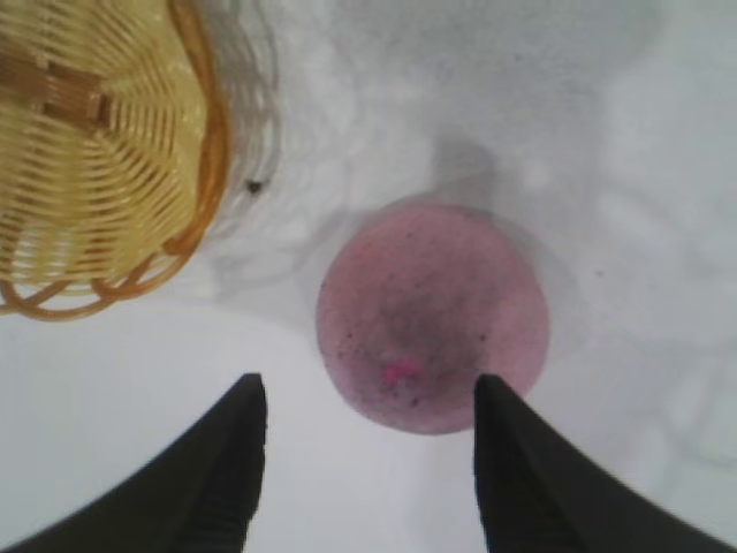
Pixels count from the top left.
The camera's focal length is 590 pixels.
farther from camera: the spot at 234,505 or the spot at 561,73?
The spot at 561,73 is the more distant one.
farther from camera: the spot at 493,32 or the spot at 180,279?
The spot at 180,279 is the more distant one.
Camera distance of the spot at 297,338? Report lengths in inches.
Roughly 7.6 inches.
